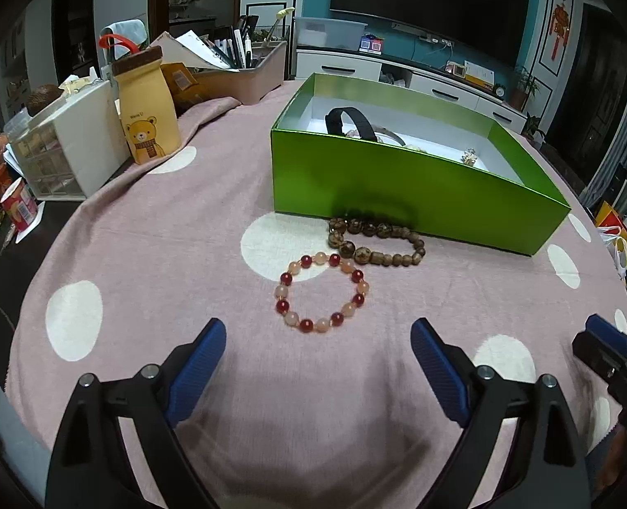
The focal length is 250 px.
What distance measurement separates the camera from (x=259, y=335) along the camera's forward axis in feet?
0.47

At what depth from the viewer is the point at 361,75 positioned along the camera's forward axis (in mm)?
1448

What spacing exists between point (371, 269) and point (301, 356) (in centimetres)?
7.9

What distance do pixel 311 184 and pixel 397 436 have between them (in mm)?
174

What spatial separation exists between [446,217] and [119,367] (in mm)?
262

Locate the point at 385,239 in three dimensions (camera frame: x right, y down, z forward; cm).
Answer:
(5.7, -1.2, 19.6)

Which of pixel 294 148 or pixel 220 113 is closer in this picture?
pixel 294 148

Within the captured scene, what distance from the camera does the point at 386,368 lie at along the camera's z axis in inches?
5.26

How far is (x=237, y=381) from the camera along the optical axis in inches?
4.86

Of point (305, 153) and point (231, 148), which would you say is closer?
point (305, 153)

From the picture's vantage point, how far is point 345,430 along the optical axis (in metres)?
0.11

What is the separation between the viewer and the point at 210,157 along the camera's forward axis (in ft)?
0.83

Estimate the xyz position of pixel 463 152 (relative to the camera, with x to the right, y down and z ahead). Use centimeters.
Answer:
(23.2, -15.7, 31.7)

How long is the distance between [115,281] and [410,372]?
0.715ft

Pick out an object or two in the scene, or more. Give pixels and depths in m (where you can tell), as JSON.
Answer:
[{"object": "red cup", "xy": [17, 204]}, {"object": "yellow bear canister", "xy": [147, 114], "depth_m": 0.202}, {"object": "green box", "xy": [400, 187], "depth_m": 0.168}, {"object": "brown wooden bead bracelet", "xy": [377, 259]}, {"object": "black watch", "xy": [350, 118]}]

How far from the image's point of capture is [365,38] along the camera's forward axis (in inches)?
50.62

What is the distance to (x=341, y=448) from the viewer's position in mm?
104

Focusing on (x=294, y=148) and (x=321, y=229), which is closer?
(x=294, y=148)
